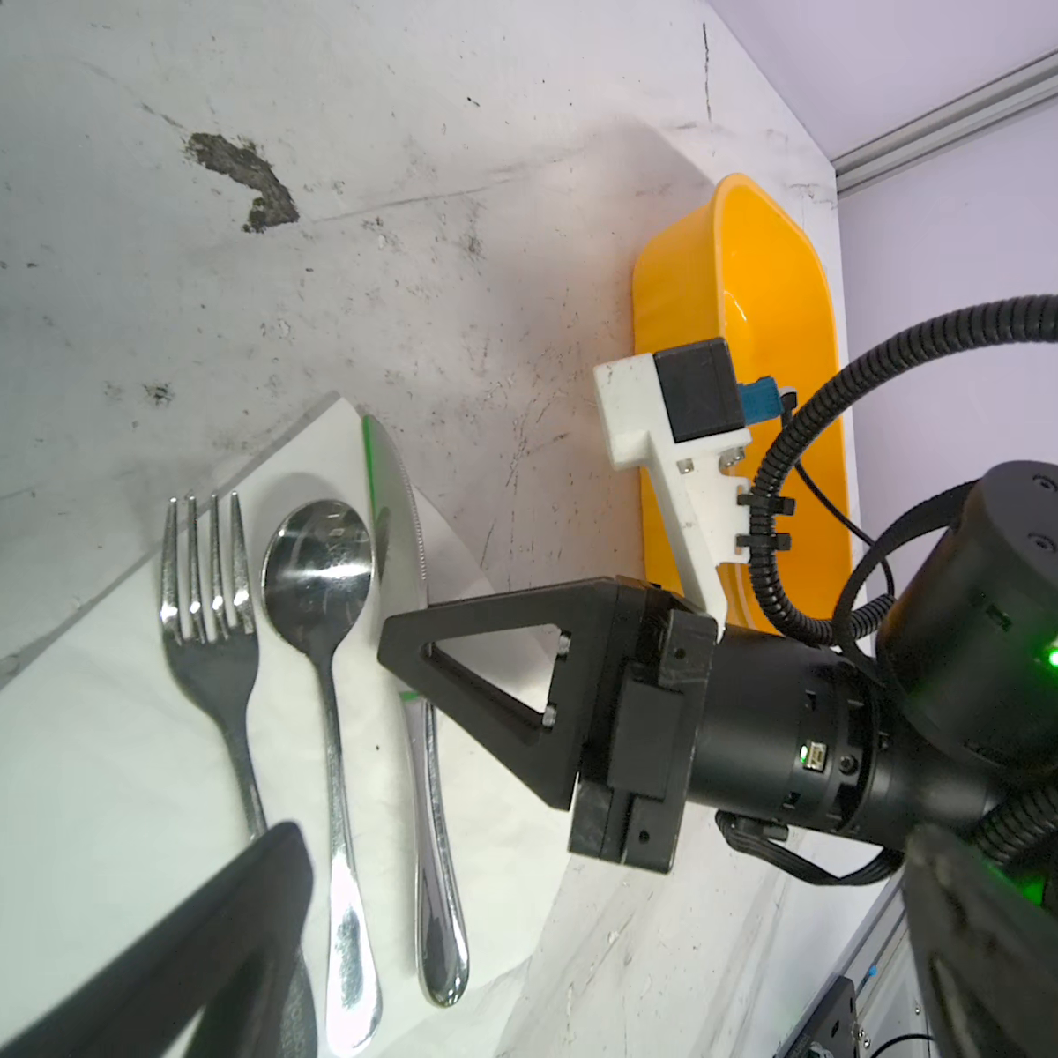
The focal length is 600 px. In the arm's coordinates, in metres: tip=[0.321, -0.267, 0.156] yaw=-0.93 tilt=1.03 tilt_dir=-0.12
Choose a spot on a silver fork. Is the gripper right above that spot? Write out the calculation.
Silver fork: pixel (209, 648)
Where the gripper would land: (266, 767)
Error right in the picture: about -0.019 m
Error up in the picture: about 0.033 m
Picture right, in the arm's axes = (cos(yaw), sin(yaw)) = (cos(-0.93), sin(-0.93)) = (0.598, -0.802)
Picture up, in the arm's axes = (-sin(yaw), cos(yaw)) = (0.802, 0.598)
Move = error right * picture right + error up * picture up = -0.019 * (0.598, -0.802) + 0.033 * (0.802, 0.598) = (0.015, 0.035) m
Goal = tip + move = (0.321, -0.267) + (0.015, 0.035) = (0.336, -0.232) m
Length of the move = sqrt(0.015^2 + 0.035^2) = 0.038 m
Lined up (within 0.02 m)? 0.038 >= 0.02, so no
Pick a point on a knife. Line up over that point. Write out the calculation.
Knife: pixel (397, 538)
Where the gripper would land: (266, 767)
Error right in the picture: about 0.035 m
Error up in the picture: about 0.070 m
Picture right, in the arm's axes = (cos(yaw), sin(yaw)) = (cos(-0.93), sin(-0.93)) = (0.598, -0.802)
Picture up, in the arm's axes = (-sin(yaw), cos(yaw)) = (0.802, 0.598)
Move = error right * picture right + error up * picture up = 0.035 * (0.598, -0.802) + 0.070 * (0.802, 0.598) = (0.077, 0.014) m
Goal = tip + move = (0.321, -0.267) + (0.077, 0.014) = (0.398, -0.253) m
Length of the move = sqrt(0.077^2 + 0.014^2) = 0.078 m
Lined up before the move (within 0.02 m)? 0.078 >= 0.02, so no
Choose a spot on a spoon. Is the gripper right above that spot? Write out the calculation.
Spoon: pixel (315, 578)
Where the gripper would land: (266, 767)
Error right in the picture: about 0.005 m
Error up in the picture: about 0.054 m
Picture right, in the arm's axes = (cos(yaw), sin(yaw)) = (cos(-0.93), sin(-0.93)) = (0.598, -0.802)
Picture up, in the arm's axes = (-sin(yaw), cos(yaw)) = (0.802, 0.598)
Move = error right * picture right + error up * picture up = 0.005 * (0.598, -0.802) + 0.054 * (0.802, 0.598) = (0.046, 0.028) m
Goal = tip + move = (0.321, -0.267) + (0.046, 0.028) = (0.367, -0.239) m
Length of the move = sqrt(0.046^2 + 0.028^2) = 0.054 m
Lined up (within 0.02 m)? 0.054 >= 0.02, so no
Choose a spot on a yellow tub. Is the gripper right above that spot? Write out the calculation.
Yellow tub: pixel (749, 284)
Where the gripper would land: (266, 767)
Error right in the picture: about 0.274 m
Error up in the picture: about 0.269 m
Picture right, in the arm's axes = (cos(yaw), sin(yaw)) = (cos(-0.93), sin(-0.93)) = (0.598, -0.802)
Picture up, in the arm's axes = (-sin(yaw), cos(yaw)) = (0.802, 0.598)
Move = error right * picture right + error up * picture up = 0.274 * (0.598, -0.802) + 0.269 * (0.802, 0.598) = (0.380, -0.059) m
Goal = tip + move = (0.321, -0.267) + (0.380, -0.059) = (0.701, -0.326) m
Length of the move = sqrt(0.380^2 + (-0.059)^2) = 0.385 m
Lined up (within 0.02 m)? 0.385 >= 0.02, so no
